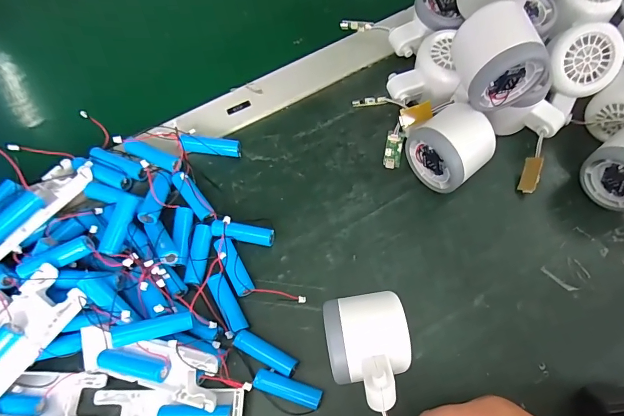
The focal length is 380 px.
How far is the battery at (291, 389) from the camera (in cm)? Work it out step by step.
Edges: (255, 377), (320, 401)
True span ≈ 5.2 cm
Span in pixels = sqrt((320 - 255)^2 + (401 - 377)^2) = 69 px
Distance from the camera = focal length * true span / span in pixels = 380 * 5.2 / 69 = 28.6 cm
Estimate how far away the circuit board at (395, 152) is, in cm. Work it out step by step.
Edges: (396, 134), (390, 169)
True span ≈ 3.3 cm
Span in pixels = sqrt((396 - 390)^2 + (169 - 134)^2) = 36 px
Distance from the camera = focal length * true span / span in pixels = 380 * 3.3 / 36 = 34.8 cm
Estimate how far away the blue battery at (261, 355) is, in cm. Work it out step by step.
Edges: (234, 335), (294, 370)
True span ≈ 5.3 cm
Span in pixels = sqrt((294 - 234)^2 + (370 - 335)^2) = 69 px
Distance from the camera = focal length * true span / span in pixels = 380 * 5.3 / 69 = 29.2 cm
